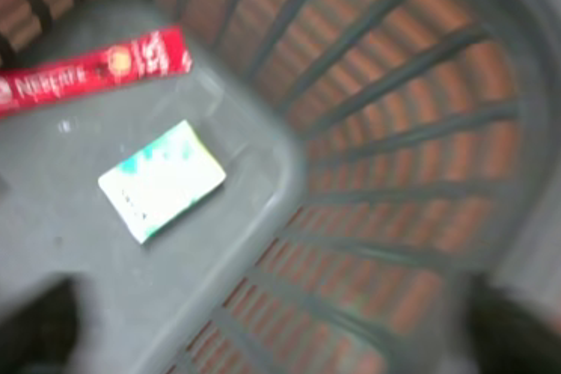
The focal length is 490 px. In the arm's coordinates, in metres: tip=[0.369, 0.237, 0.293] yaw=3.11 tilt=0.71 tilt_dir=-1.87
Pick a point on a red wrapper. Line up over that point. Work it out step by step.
Red wrapper: at (6, 92)
Going straight down, the gripper lands at: (186, 251)
Gap right in the picture ≈ -0.130 m
Gap up in the picture ≈ 0.107 m
Picture right, in the arm's axes = (cos(yaw), sin(yaw)) = (cos(3.11), sin(3.11)) = (-1.000, 0.032)
Picture up, in the arm's axes = (-sin(yaw), cos(yaw)) = (-0.032, -1.000)
Move = gap right × picture right + gap up × picture up = -0.130 × (-1.000, 0.032) + 0.107 × (-0.032, -1.000) = (0.127, -0.111) m
Goal = tip + move = (0.369, 0.237) + (0.127, -0.111) = (0.496, 0.126) m
Length of the move = √(0.127² + (-0.111)²) = 0.169 m
Lined up to begin with (within 0.02 m)? 0.169 ≥ 0.02, so no
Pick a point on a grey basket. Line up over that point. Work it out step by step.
Grey basket: at (398, 26)
Going straight down, the gripper lands at: (186, 251)
Gap right in the picture ≈ 0.084 m
Gap up in the picture ≈ 0.109 m
Picture right, in the arm's axes = (cos(yaw), sin(yaw)) = (cos(3.11), sin(3.11)) = (-1.000, 0.032)
Picture up, in the arm's axes = (-sin(yaw), cos(yaw)) = (-0.032, -1.000)
Move = gap right × picture right + gap up × picture up = 0.084 × (-1.000, 0.032) + 0.109 × (-0.032, -1.000) = (-0.087, -0.106) m
Goal = tip + move = (0.369, 0.237) + (-0.087, -0.106) = (0.282, 0.131) m
Length of the move = √((-0.087)² + (-0.106)²) = 0.137 m
Lined up to begin with (within 0.02 m)? 0.137 ≥ 0.02, so no
